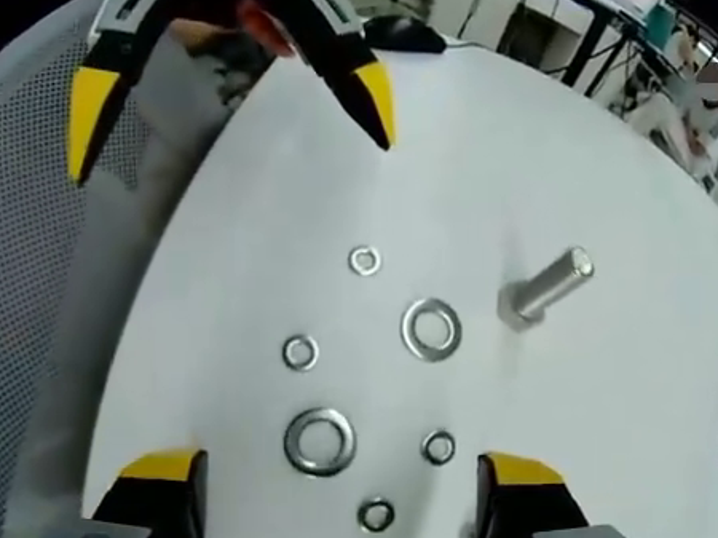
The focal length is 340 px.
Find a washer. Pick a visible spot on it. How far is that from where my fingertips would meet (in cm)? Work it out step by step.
Where the fingertips would meet: pixel (338, 464), depth ≈ 12.5 cm
Washer: pixel (307, 465), depth ≈ 15.8 cm
Forward = object depth − fingertip depth = 15.8 − 12.5 = 3.3 cm
Right of the fingertips ≈ -1.5 cm
Down from the fingertips ≈ 1.6 cm
Straight-line distance = √(forward² + right² + down²) = √(3.3² + (-1.5)² + 1.6²) = 4.0 cm
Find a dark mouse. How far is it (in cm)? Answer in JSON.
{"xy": [391, 31], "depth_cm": 28.3}
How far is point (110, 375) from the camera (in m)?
0.168
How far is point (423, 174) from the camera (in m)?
0.228
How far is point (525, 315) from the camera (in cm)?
17.6
